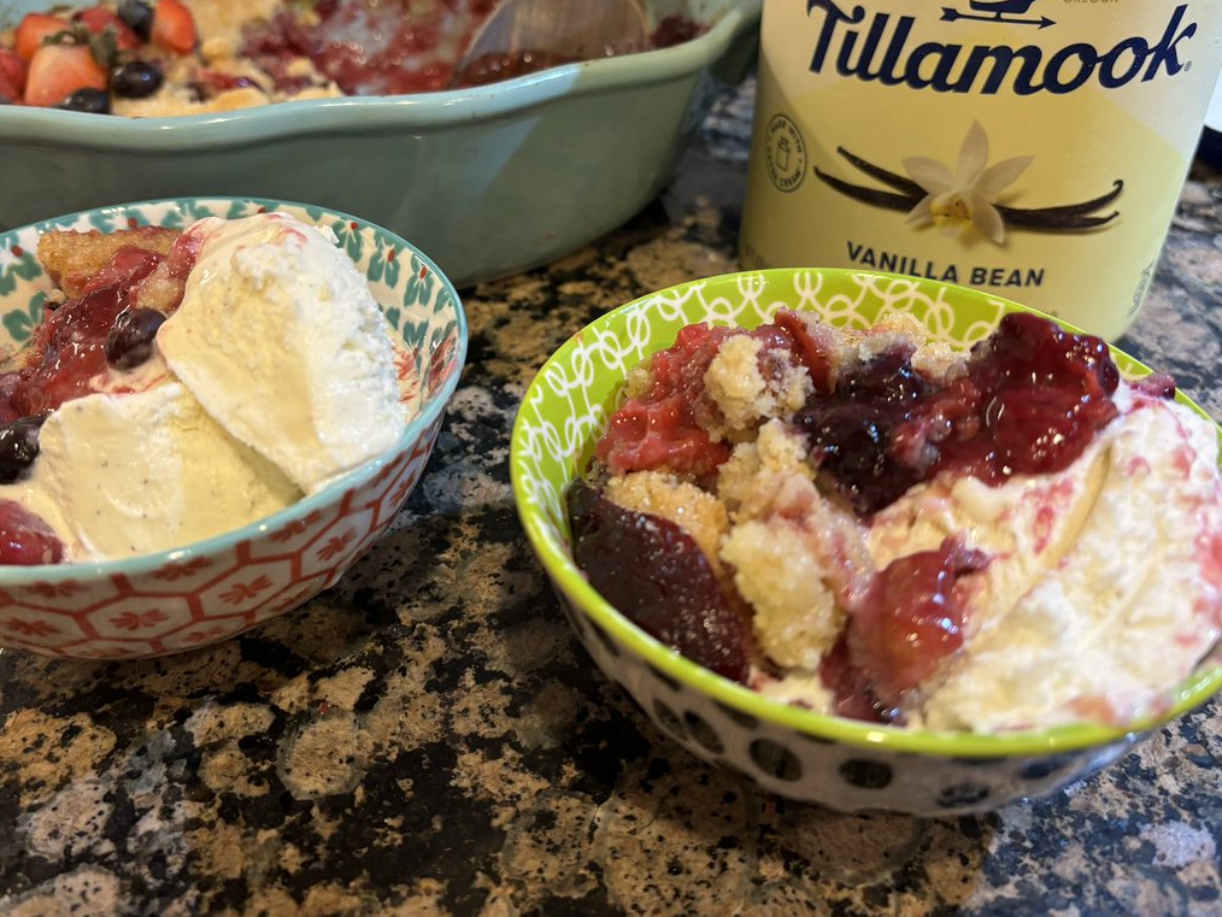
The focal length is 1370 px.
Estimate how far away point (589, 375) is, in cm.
28.0
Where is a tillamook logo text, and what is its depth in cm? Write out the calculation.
Location: (982, 62)
Opposite edges: (815, 47), (1187, 66)
Apparent size = sqrt((1187 - 815)^2 + (66 - 47)^2) = 372 px
Physical size: about 8.3 cm
Distance from the camera = focal length * physical size / apparent size = 1370 * 8.3 / 372 = 30.6 cm
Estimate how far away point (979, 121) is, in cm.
31.0
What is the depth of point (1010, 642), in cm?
22.0
